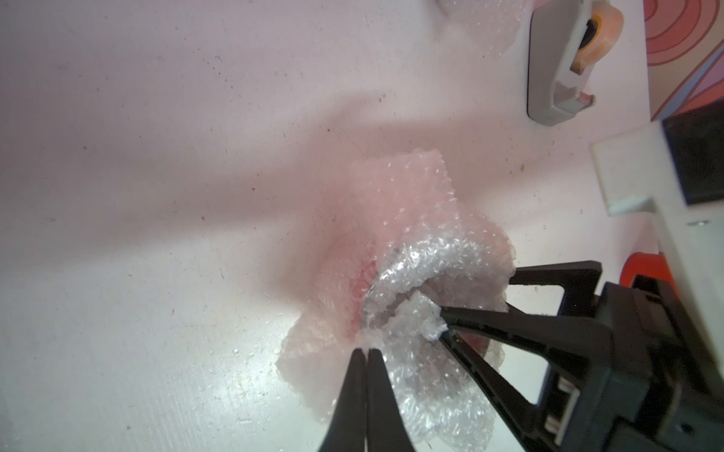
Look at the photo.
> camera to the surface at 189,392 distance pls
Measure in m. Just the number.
0.163
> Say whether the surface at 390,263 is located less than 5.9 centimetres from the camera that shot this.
No
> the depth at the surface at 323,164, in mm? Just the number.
191
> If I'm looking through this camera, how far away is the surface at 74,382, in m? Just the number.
0.140
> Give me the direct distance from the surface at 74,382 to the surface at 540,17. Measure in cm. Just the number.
47.9
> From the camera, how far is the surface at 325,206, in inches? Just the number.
7.6
